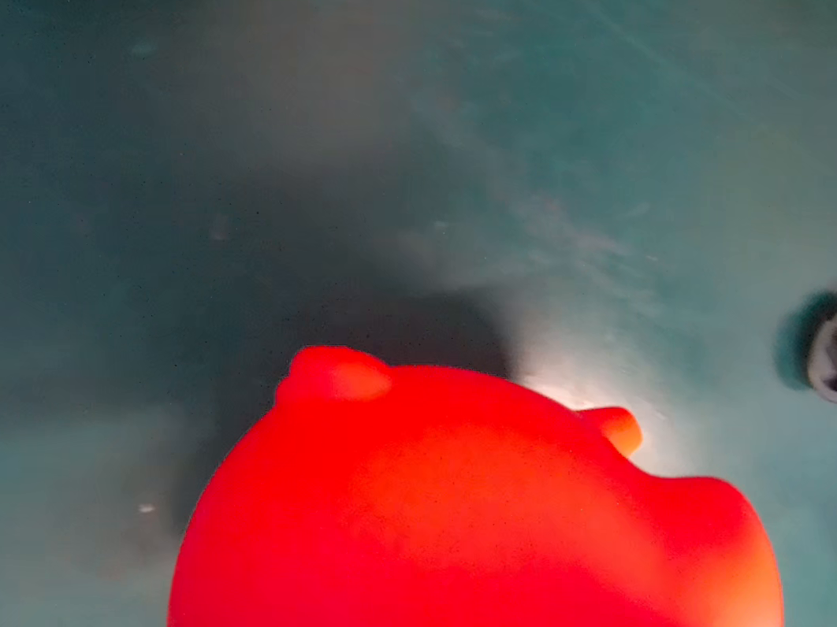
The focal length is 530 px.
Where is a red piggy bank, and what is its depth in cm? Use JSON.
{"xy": [462, 607], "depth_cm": 7.8}
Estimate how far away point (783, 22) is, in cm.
15.2
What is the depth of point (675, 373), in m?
0.176
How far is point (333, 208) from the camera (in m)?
0.137
